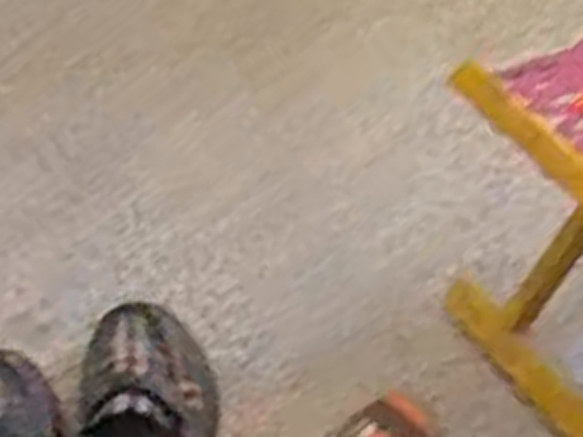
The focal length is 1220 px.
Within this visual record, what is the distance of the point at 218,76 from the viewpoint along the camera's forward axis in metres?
1.302

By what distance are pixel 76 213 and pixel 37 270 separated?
7.6 centimetres

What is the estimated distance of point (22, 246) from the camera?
1145 mm

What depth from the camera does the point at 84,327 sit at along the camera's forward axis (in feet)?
3.570

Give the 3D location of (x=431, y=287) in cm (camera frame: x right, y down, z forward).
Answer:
(12.4, 6.1, 107.1)

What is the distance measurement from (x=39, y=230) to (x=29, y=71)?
0.809 ft

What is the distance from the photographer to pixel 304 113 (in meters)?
1.251

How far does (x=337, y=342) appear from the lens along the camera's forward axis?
1.052m

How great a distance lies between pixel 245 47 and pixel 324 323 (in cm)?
39.6

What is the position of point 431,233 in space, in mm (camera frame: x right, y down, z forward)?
(129, 14, 1117)

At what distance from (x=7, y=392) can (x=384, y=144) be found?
44.5 centimetres

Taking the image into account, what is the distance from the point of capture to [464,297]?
106.1 cm

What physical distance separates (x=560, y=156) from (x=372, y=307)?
28.9cm

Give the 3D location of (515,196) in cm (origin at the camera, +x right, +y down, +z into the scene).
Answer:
(21.3, -2.0, 114.7)

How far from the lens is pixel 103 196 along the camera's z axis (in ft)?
3.885

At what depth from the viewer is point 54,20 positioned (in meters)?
1.384

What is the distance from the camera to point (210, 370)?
1039 millimetres

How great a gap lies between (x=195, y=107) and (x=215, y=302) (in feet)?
0.839
